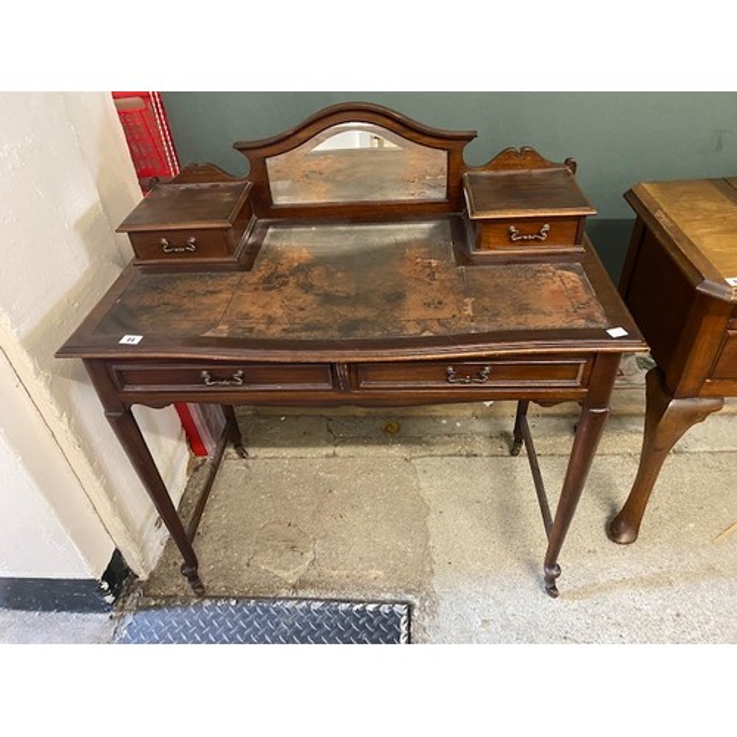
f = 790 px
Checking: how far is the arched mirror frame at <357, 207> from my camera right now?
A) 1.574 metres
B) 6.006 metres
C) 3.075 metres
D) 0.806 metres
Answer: A
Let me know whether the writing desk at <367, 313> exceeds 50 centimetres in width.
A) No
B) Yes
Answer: B
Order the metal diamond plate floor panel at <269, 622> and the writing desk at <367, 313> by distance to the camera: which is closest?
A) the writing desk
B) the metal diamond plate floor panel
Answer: A
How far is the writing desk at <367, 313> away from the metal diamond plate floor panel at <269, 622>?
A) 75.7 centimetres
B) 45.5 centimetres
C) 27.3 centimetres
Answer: A
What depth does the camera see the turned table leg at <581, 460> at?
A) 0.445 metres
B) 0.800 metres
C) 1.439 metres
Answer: C
